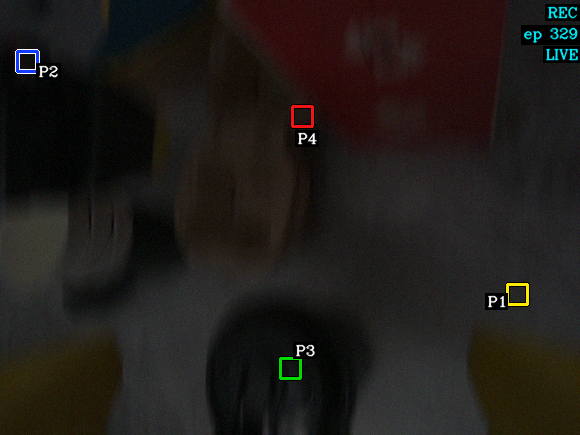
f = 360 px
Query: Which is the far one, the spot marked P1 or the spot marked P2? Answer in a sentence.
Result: Checking the spot marked P1 against the spot marked P2, the farther from the camera turns out to be the spot marked P1.
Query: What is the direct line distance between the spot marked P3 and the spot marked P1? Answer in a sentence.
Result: The distance separating the spot marked P3 and the spot marked P1 is roughly 7 inches.
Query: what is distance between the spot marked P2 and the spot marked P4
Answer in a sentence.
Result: In the real scene, the spot marked P2 and the spot marked P4 are separated by 7 inches, point to point.
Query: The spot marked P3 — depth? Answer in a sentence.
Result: Judging by eye, the spot marked P3 is 7 inches from the camera.
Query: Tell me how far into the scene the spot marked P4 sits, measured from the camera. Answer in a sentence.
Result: The picture puts the spot marked P4 at a depth of 10 inches.
